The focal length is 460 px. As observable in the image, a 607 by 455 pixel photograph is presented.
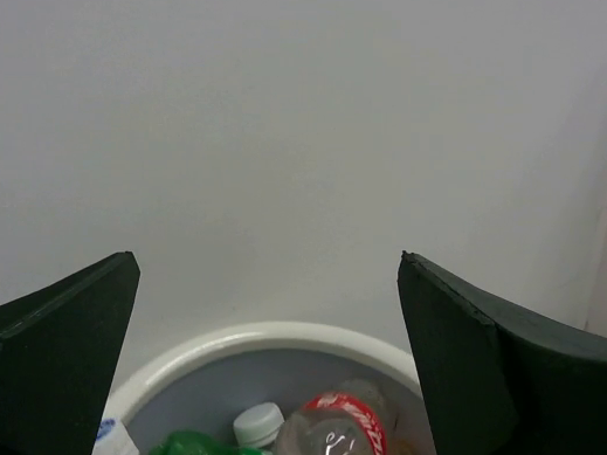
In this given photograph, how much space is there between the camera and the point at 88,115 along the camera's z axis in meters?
0.27

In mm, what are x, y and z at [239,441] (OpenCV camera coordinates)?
(-50, 166, 359)

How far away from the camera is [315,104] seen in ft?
1.15

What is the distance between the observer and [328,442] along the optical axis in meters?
0.26

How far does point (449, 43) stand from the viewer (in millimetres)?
406

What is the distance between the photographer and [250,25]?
0.995ft

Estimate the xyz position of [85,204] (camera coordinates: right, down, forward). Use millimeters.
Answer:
(-139, -15, 285)

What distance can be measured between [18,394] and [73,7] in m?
0.23

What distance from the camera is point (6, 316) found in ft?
0.30

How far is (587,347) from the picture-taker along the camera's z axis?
74mm

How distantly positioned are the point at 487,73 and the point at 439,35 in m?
0.08

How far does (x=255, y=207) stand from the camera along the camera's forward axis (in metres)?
0.35

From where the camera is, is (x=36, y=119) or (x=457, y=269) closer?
(x=36, y=119)

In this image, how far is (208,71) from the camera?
0.30m

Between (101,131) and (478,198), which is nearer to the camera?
(101,131)

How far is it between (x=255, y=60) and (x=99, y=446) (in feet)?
0.82

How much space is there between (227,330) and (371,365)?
113mm

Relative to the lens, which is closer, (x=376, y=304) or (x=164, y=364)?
(x=164, y=364)

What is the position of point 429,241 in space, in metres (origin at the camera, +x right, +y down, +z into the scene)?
(0.129, 0.014, 0.478)

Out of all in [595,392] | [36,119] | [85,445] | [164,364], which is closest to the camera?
[595,392]

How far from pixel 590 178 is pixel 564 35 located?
0.21 metres

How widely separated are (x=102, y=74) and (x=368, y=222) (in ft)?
0.84

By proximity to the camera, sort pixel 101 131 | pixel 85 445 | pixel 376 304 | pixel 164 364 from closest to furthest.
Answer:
pixel 85 445 → pixel 101 131 → pixel 164 364 → pixel 376 304
